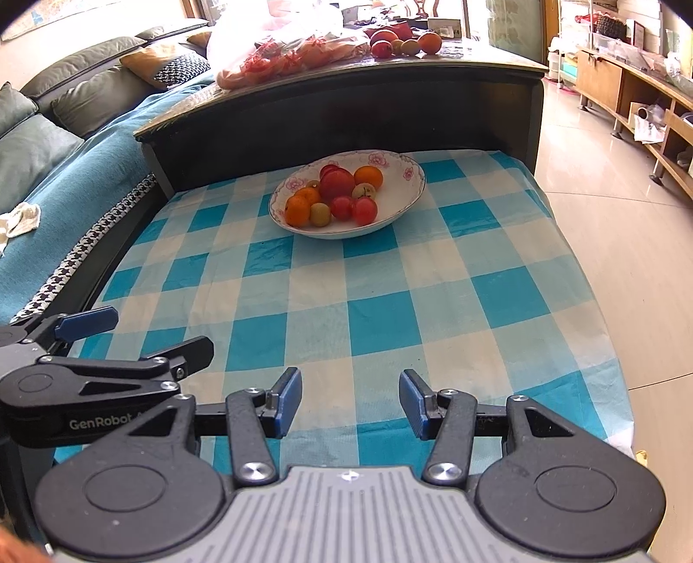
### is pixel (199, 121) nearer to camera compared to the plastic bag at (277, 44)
no

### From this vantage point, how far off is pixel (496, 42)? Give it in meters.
From the lens, pixel (496, 42) is about 1.84 m away.

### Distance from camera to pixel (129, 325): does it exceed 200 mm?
yes

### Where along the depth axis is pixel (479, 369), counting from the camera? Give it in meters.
Relative to the camera, pixel (479, 369) sits at a depth of 0.22 m.

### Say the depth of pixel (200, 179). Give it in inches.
The range from the camera to pixel (200, 179) is 19 in.

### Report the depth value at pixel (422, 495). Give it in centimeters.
Relative to the camera, pixel (422, 495) sits at a depth of 5 cm.

